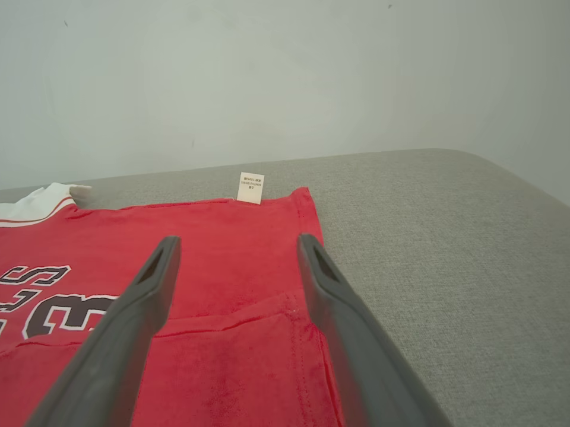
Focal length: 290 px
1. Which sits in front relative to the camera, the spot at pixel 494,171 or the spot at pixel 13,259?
The spot at pixel 13,259 is closer to the camera.
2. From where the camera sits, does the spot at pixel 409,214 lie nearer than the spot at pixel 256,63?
Yes
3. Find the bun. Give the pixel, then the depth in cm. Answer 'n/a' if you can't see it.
n/a
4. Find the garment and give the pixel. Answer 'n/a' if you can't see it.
201,237
